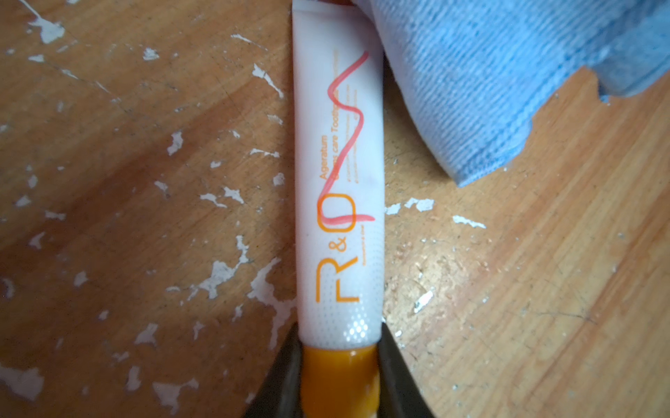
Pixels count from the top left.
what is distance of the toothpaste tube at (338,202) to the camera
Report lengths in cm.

about 8.8 cm

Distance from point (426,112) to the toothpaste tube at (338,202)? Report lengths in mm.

about 51 mm

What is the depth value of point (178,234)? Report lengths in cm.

about 10.3 cm

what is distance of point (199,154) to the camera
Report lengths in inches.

about 4.3 in

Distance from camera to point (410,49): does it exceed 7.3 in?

no

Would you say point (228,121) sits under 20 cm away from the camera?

yes

